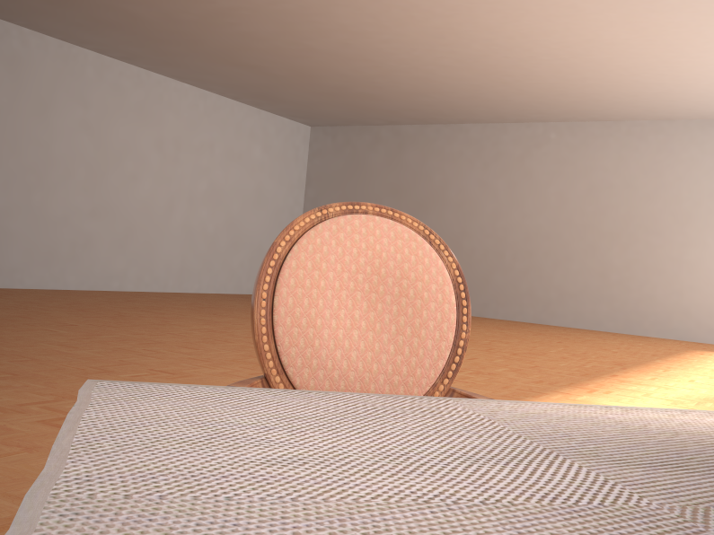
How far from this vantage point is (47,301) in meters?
10.4

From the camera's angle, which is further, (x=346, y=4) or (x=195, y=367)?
(x=346, y=4)

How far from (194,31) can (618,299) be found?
29.5 feet

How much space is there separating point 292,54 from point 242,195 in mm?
5058

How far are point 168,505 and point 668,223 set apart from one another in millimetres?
15278

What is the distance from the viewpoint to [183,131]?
15.2 metres

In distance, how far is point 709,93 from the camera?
12.5 m

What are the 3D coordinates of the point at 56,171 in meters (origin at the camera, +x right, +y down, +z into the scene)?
(-4.85, -1.54, 12.78)

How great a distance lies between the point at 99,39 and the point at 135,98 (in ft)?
5.88

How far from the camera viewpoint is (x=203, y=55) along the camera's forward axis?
12815 mm

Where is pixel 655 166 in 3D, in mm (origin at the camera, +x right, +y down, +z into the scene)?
(5510, -1869, 14703)

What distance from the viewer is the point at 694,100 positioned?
510 inches

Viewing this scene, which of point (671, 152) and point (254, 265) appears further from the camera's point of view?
point (254, 265)

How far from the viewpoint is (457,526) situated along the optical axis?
17.3 inches

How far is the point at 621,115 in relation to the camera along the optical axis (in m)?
14.6

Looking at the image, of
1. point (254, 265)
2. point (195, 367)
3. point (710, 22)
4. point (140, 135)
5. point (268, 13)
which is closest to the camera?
point (195, 367)

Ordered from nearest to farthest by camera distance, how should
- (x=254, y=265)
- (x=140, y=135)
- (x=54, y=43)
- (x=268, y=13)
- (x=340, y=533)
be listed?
(x=340, y=533), (x=268, y=13), (x=54, y=43), (x=140, y=135), (x=254, y=265)

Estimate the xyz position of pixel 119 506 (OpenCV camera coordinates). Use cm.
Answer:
(-13, 13, 42)

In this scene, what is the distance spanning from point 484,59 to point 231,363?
7.31 metres

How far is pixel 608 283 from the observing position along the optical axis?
592 inches

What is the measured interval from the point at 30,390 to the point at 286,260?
135 inches

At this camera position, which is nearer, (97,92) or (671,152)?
(97,92)

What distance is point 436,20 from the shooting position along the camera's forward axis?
32.8ft
